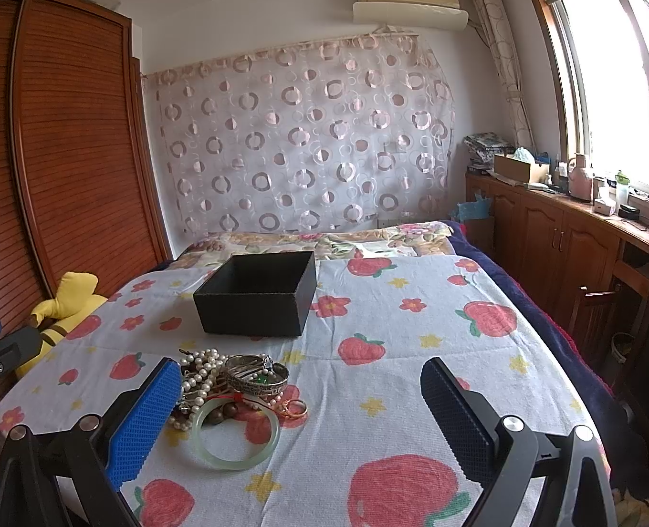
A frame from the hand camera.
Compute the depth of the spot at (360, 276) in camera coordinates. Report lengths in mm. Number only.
460
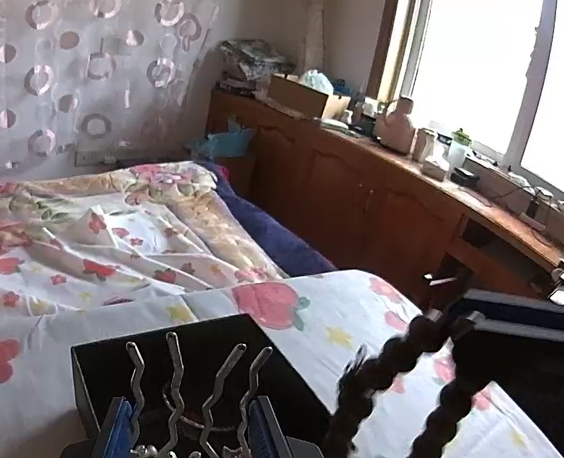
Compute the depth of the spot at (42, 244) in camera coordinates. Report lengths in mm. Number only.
819
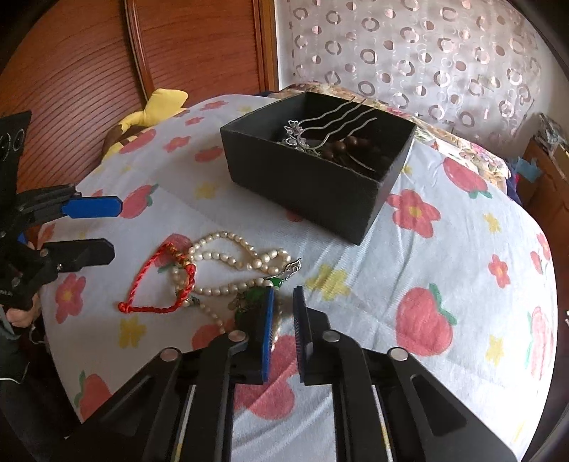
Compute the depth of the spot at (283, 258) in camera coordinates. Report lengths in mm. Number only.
144
